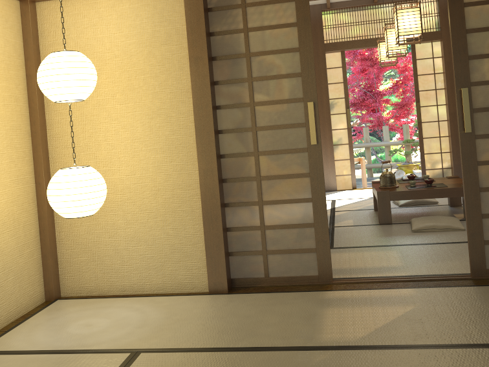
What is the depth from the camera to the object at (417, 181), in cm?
674.8
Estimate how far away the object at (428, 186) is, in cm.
618.4
